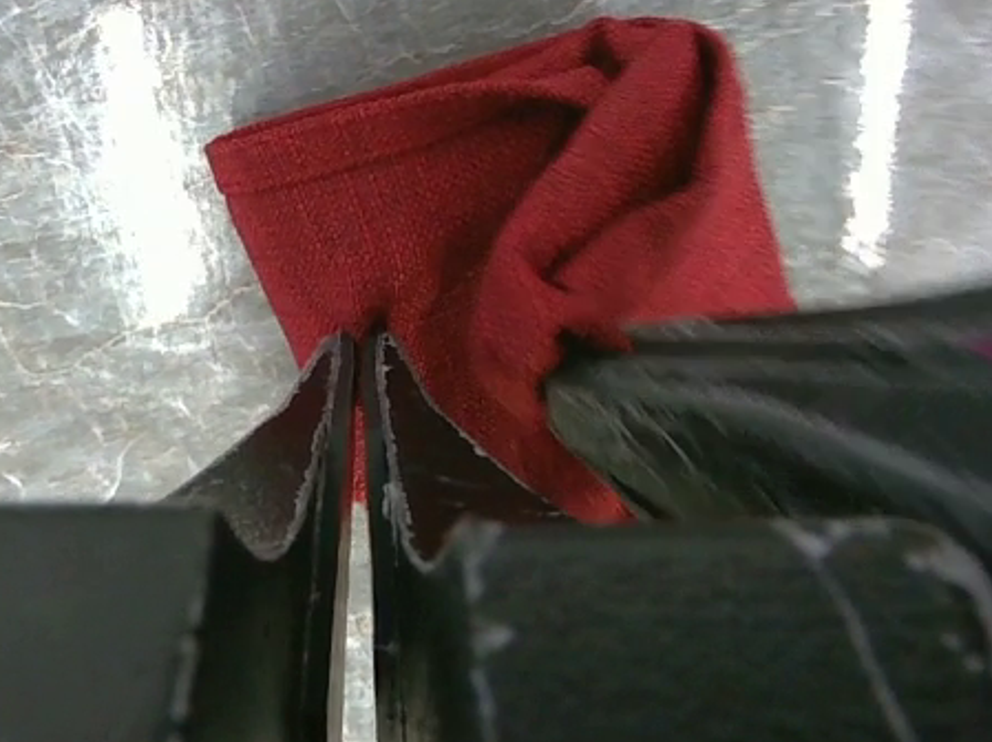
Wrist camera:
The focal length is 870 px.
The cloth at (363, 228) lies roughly 2.2 centimeters from the fingertips.
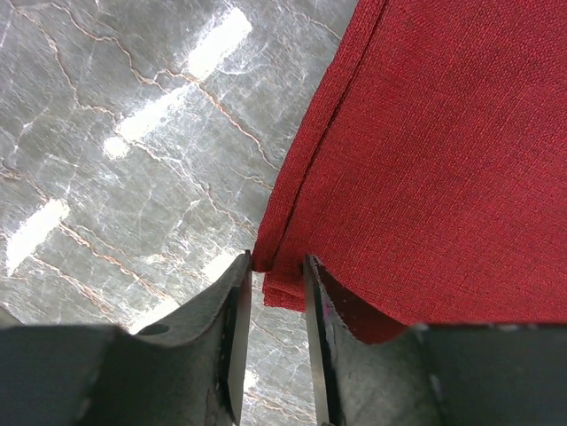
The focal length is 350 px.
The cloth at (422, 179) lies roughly 7.0 centimeters from the fingertips.
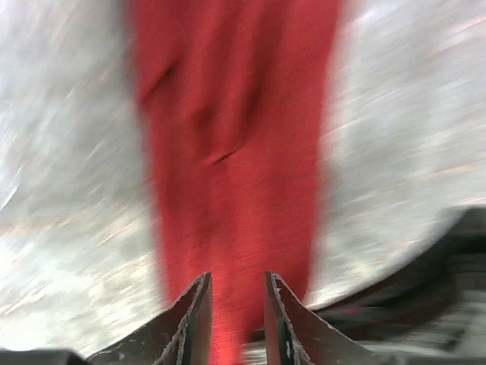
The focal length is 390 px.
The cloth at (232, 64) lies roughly 9.5 centimeters from the fingertips.
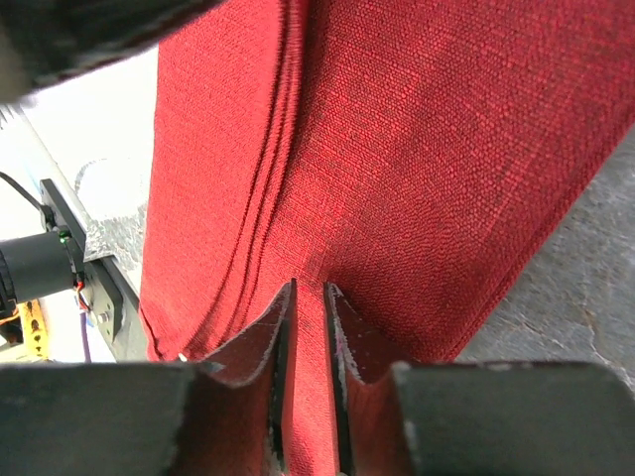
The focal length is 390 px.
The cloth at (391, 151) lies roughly 6.1 centimeters from the fingertips.
